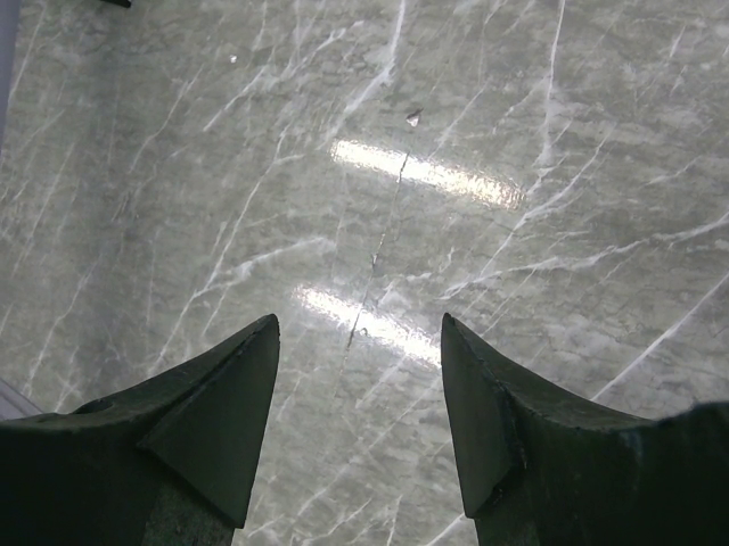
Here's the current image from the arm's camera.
depth from camera for the point at (665, 329)
A) 0.908 m
B) 0.259 m
C) 0.485 m
D) 1.701 m
=> B
Answer this for the image: the point at (19, 251) closer to the camera than the point at (597, 204)?
A) No
B) Yes
=> A
What's the straight distance from the point at (351, 47) over to the point at (186, 312)?
A) 0.273 m
B) 0.540 m
=> A
I need to know which is nearer the camera, the point at (186, 312) or the point at (351, 47).
A) the point at (351, 47)
B) the point at (186, 312)
=> A
What's the camera's distance to the point at (529, 240)?
A) 0.072 m
B) 0.288 m
C) 0.115 m
D) 0.182 m
=> B
Tell me the distance from the camera to the point at (418, 141).
A) 0.315 m
B) 0.202 m
=> A
